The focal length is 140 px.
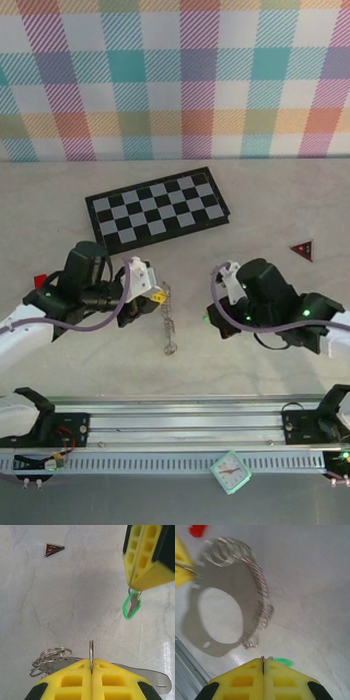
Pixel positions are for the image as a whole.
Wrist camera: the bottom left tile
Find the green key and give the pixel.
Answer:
(133,602)

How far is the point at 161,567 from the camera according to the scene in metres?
0.11

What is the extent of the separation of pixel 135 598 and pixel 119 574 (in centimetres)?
23.7

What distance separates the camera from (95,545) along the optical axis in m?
0.46

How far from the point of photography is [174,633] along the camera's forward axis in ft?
0.89

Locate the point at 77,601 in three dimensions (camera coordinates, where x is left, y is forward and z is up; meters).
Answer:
(0.023, 0.332, 0.026)

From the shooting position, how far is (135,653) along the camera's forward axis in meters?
0.26

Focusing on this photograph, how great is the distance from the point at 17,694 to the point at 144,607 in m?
0.29

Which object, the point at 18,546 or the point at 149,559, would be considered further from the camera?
the point at 18,546

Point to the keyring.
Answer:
[91, 653]

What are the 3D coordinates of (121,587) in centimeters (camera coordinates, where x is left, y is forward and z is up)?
(-8.4, 34.6, 6.0)

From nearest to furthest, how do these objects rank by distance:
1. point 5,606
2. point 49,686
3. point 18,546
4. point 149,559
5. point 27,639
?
point 49,686
point 149,559
point 27,639
point 5,606
point 18,546

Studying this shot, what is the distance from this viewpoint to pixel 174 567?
0.12 m

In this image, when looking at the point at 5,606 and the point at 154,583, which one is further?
the point at 5,606

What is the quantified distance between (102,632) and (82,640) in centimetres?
4.2

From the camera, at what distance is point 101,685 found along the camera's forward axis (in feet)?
0.20

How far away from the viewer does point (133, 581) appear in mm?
137

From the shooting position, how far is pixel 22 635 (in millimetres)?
292

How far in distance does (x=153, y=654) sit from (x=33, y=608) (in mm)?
267
